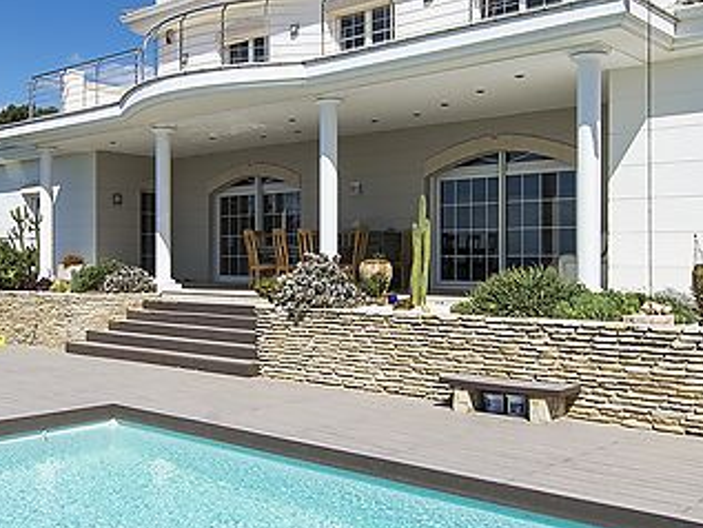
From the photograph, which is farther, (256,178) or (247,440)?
(256,178)

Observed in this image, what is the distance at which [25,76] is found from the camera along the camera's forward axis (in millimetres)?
19016

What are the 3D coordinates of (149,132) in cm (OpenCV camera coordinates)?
(-420, -275, 1724)

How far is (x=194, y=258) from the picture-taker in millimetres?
20898

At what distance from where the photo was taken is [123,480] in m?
7.75

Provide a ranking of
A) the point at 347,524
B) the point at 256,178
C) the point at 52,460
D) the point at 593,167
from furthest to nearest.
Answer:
the point at 256,178 → the point at 593,167 → the point at 52,460 → the point at 347,524

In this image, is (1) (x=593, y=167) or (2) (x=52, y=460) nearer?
(2) (x=52, y=460)

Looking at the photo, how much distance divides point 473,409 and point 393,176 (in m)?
7.93

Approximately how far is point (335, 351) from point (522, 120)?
6.10 m

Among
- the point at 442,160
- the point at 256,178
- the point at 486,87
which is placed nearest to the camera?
the point at 486,87

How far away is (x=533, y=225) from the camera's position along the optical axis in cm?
1507

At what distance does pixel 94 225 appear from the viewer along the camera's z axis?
19.7m

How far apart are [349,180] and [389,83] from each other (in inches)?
190

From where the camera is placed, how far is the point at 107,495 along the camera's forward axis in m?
7.27

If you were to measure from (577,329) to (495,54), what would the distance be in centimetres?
414

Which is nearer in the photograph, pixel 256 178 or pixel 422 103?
pixel 422 103

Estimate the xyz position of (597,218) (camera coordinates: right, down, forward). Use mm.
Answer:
(3184, -592, 10790)

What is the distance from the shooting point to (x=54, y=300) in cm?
1649

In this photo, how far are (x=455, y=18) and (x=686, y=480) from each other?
33.2 ft

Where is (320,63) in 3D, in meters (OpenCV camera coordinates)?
(-0.49, -3.19, 13.22)

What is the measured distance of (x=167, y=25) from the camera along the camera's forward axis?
19936mm

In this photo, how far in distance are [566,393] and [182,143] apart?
12391 mm

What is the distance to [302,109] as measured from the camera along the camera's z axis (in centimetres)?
1503
